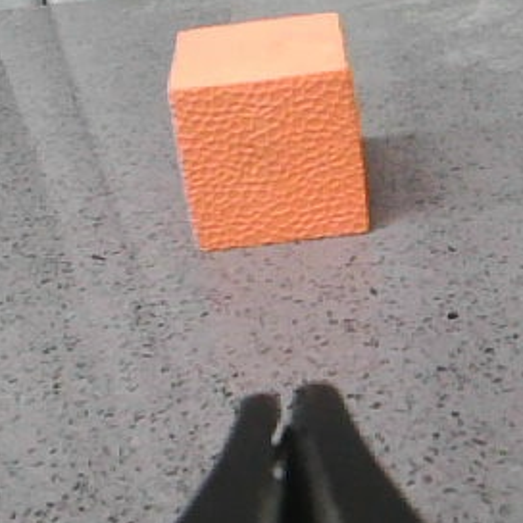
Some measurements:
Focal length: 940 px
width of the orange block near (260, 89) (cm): 5.7
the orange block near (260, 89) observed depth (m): 0.293
